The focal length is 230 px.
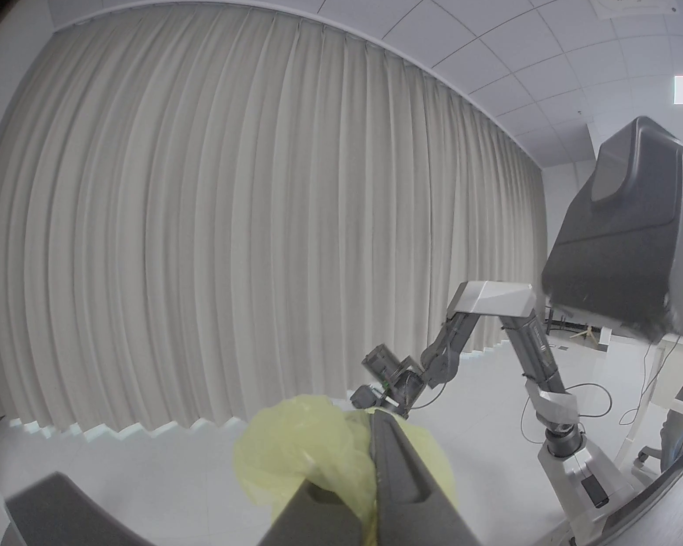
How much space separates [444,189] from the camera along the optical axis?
1.703 meters

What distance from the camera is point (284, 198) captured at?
4.000 ft

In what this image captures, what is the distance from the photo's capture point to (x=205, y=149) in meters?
1.035

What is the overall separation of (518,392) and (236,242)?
6.809 ft

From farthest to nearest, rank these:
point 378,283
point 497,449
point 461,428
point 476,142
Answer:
1. point 476,142
2. point 378,283
3. point 461,428
4. point 497,449

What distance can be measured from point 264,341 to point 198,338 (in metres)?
0.353

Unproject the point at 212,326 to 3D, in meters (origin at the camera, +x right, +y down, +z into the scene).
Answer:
(-0.684, 0.270, 1.098)

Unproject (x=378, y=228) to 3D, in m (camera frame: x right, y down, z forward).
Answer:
(0.237, -0.287, 1.451)

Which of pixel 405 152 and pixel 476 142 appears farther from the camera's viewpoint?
pixel 476 142

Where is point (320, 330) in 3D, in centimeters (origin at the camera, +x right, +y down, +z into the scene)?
(-13.1, 34.4, 132.8)

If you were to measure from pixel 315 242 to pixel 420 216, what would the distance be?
0.818 m

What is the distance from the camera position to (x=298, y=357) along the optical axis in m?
1.286

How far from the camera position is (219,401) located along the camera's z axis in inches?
42.01

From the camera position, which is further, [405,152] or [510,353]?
[510,353]

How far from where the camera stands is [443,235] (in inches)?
67.07

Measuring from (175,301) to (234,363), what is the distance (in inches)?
17.73

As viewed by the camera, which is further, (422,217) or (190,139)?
(422,217)

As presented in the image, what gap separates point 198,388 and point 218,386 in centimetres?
11.7

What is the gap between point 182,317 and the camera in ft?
3.434

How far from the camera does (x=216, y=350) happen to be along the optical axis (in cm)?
110.0

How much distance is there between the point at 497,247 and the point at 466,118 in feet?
4.528

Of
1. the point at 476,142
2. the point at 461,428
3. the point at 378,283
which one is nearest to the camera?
the point at 461,428

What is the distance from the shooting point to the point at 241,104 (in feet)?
3.579
